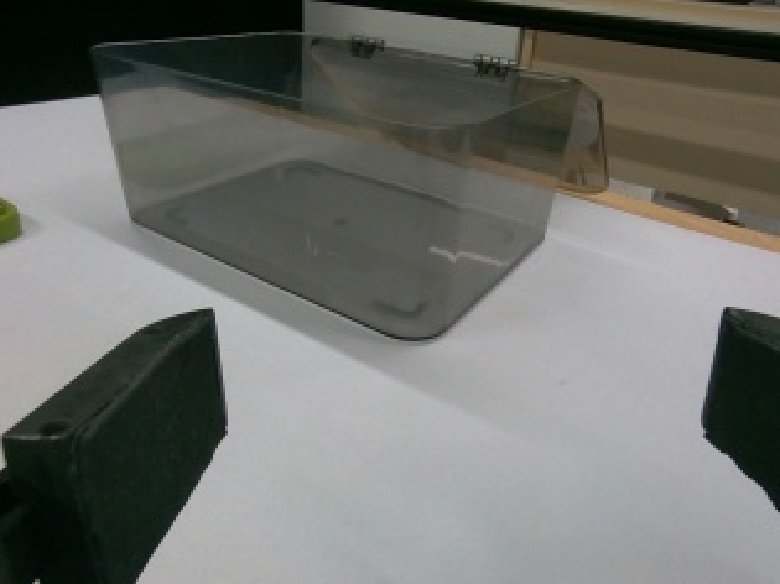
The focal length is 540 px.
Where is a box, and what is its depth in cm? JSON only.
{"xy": [350, 164], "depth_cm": 21.5}
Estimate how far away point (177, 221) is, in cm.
30.0
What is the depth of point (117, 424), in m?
0.064
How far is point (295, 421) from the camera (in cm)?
19.9
